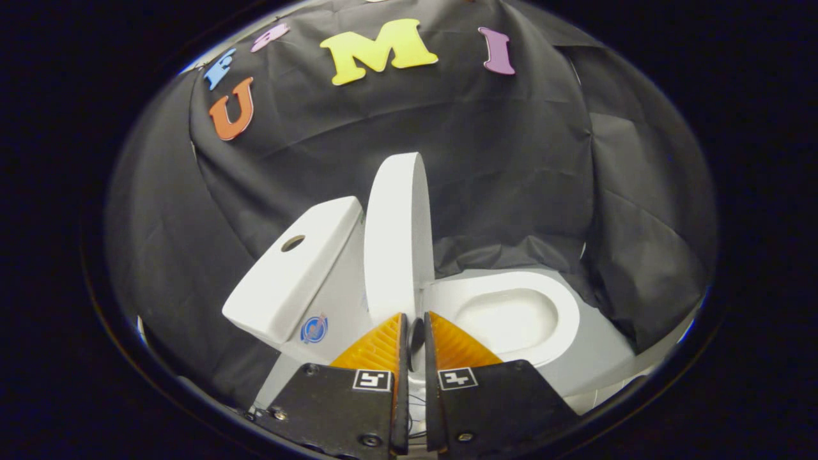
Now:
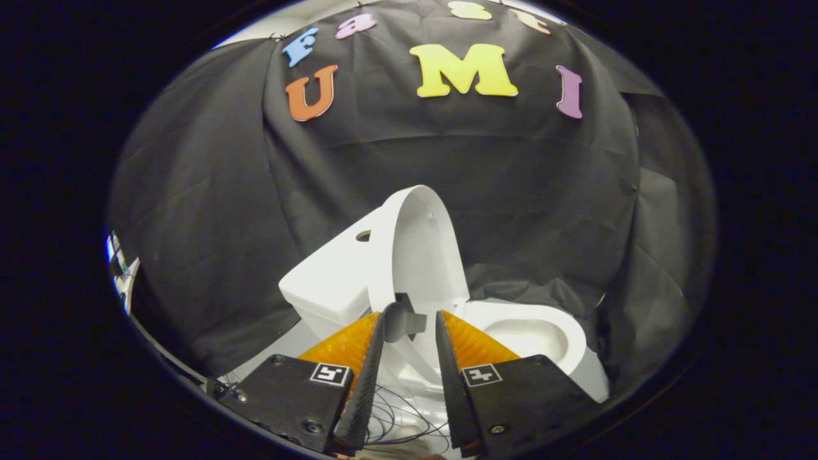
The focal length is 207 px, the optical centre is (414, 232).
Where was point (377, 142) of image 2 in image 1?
[304, 140]
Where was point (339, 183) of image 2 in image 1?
[280, 191]
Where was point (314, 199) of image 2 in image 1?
[262, 213]
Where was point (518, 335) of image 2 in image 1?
[502, 307]
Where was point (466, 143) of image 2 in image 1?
[393, 120]
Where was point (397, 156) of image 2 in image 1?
[327, 149]
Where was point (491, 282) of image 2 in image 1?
[461, 253]
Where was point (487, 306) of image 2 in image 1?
[461, 284]
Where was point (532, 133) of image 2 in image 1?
[463, 96]
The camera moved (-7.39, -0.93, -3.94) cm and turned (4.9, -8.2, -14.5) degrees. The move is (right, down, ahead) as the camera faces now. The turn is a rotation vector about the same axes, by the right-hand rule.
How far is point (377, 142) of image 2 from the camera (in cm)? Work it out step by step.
In image 1: (304, 140)
Lens distortion: too large to triangulate
Depth by eye: about 79.4 cm
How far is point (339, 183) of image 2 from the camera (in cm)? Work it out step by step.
In image 1: (280, 191)
Lens distortion: too large to triangulate
Depth by eye: about 93.0 cm
